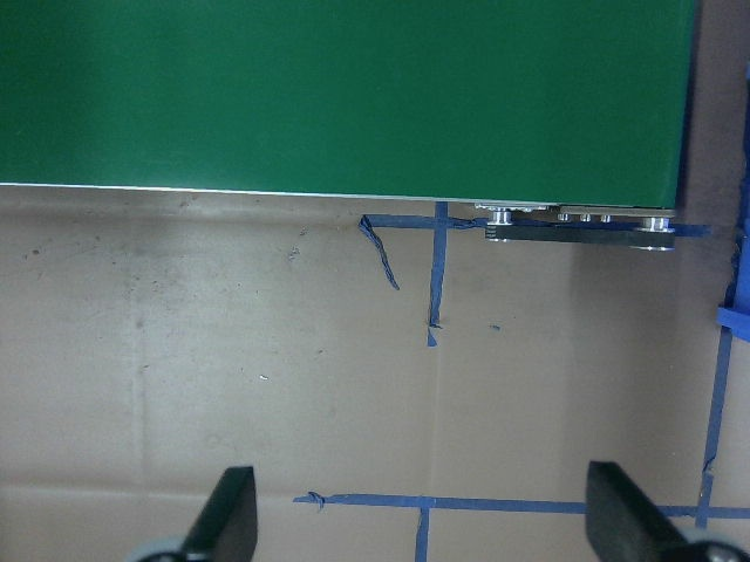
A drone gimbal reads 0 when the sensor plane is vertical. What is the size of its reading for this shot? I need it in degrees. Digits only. 82
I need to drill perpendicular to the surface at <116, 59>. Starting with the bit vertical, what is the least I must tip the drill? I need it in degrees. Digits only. 1
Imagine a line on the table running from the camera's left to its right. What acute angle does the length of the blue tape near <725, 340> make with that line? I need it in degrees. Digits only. 88
